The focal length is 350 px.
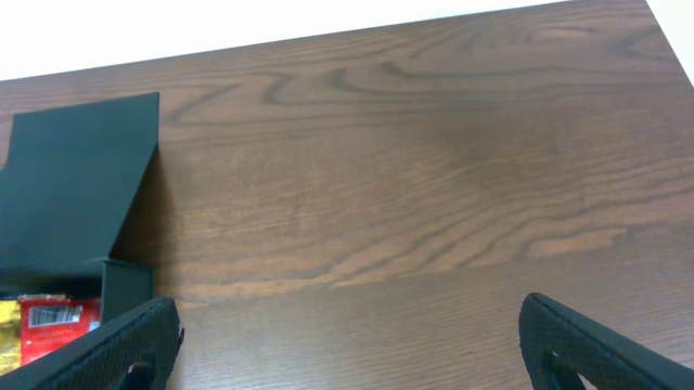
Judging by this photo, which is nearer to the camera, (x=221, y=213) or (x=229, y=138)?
(x=221, y=213)

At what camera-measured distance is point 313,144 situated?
1.482ft

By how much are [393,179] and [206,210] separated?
23.1cm

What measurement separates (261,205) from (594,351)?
392 mm

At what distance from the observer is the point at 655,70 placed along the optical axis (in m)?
0.465

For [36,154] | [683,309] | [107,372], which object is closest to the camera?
[107,372]

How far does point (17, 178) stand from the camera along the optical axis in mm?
434

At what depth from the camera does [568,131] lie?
17.40 inches

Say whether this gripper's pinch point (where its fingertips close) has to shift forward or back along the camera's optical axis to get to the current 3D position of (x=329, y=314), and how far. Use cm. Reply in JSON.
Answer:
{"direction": "forward", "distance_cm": 29.1}

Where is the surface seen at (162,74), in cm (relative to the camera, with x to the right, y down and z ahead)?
(-25.8, -16.9, 49.7)

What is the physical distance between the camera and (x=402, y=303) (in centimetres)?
38.6

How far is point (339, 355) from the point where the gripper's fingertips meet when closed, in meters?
0.310

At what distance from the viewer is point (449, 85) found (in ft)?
1.547

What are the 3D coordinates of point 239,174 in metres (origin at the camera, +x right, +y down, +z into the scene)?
(-0.131, -0.023, 0.443)

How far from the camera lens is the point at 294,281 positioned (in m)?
0.399

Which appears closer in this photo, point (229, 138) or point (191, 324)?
point (191, 324)

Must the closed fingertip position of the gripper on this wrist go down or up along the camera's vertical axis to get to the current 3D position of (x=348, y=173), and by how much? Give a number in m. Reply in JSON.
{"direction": "up", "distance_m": 0.059}

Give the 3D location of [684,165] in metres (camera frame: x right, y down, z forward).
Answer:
(0.412, -0.034, 0.421)

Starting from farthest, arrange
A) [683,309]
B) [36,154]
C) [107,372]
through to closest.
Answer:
[36,154] > [683,309] > [107,372]

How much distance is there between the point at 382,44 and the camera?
1.633 ft

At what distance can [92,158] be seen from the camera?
17.68 inches

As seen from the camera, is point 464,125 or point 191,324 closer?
point 191,324

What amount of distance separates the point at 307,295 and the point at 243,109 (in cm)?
25.8

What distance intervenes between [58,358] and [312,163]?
38.4cm

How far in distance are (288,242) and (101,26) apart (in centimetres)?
38.3

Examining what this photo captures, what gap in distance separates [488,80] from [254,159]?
1.075ft

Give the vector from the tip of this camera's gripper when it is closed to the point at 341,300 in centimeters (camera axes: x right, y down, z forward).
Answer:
(-0.3, 8.4, 29.5)
